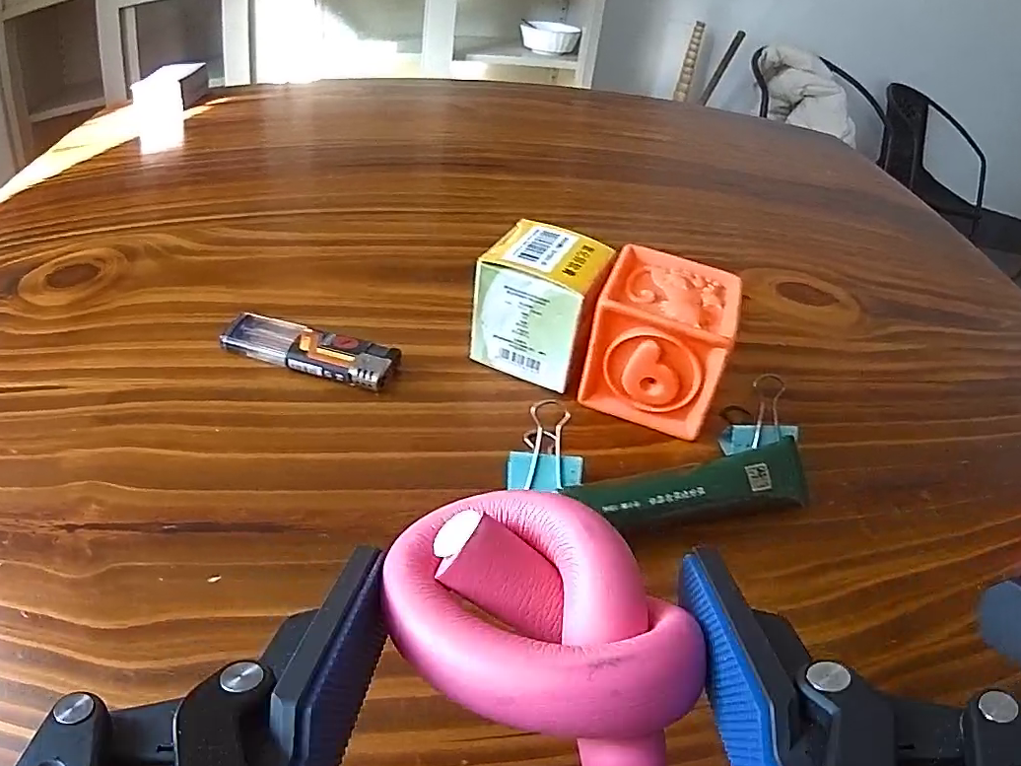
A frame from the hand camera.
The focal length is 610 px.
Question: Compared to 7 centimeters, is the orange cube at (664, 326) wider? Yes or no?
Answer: No

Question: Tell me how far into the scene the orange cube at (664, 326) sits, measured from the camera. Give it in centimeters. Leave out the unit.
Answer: 21.8

